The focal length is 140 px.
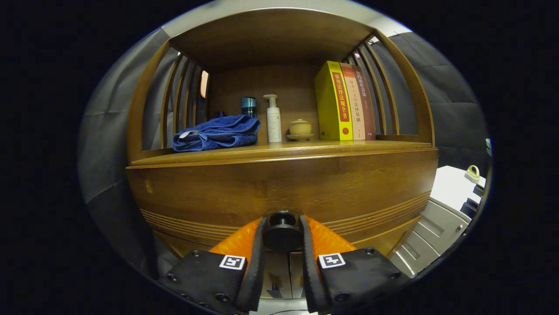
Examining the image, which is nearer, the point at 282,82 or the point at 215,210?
the point at 215,210

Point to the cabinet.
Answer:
(144, 131)

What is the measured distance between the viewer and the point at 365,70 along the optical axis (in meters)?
0.318

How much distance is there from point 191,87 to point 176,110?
0.482 feet

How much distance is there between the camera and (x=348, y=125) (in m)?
0.349

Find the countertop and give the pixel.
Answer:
[284, 149]

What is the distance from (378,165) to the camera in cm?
15.1

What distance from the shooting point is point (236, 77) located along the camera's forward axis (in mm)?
483

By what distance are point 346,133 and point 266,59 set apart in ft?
1.503

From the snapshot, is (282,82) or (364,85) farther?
(282,82)

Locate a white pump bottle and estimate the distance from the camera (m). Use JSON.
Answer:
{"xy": [274, 120], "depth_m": 0.481}

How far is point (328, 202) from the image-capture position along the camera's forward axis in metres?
0.156

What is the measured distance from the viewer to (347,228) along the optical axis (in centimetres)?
16.2

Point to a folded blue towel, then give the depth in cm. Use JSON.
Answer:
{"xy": [216, 133], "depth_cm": 26.1}

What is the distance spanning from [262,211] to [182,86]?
0.495m

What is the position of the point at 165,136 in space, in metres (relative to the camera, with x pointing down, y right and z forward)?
(-0.081, -0.312, 0.278)

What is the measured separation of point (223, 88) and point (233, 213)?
58.1 cm

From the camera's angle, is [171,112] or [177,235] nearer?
[177,235]

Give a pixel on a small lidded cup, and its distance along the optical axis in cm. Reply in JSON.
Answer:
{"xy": [300, 128], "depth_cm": 45.0}

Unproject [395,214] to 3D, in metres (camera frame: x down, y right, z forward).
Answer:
(0.093, 0.179, 0.162)

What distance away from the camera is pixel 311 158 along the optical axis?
14.7 cm

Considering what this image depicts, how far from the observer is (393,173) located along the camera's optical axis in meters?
0.154

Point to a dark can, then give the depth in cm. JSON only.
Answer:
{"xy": [249, 106], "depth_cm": 45.7}
